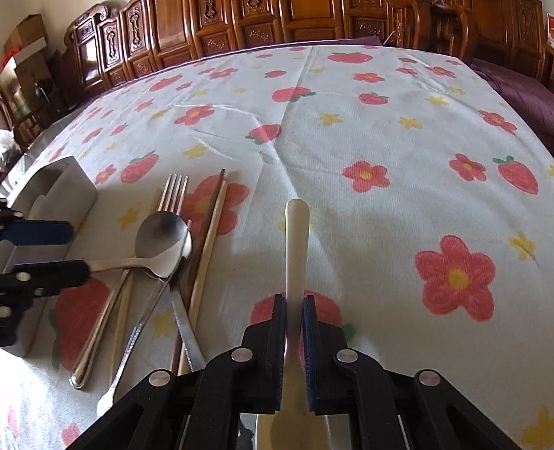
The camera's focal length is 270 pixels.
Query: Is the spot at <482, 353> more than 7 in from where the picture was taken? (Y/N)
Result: N
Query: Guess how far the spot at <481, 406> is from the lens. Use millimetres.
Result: Maybe 76 mm.
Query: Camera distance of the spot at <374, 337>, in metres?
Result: The camera is 0.115 m from the spot at <374, 337>.
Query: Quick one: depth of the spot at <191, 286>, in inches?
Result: 6.0 in.
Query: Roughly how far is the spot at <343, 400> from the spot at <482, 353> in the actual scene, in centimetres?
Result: 9.3 cm
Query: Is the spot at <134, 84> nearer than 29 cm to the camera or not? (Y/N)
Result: N
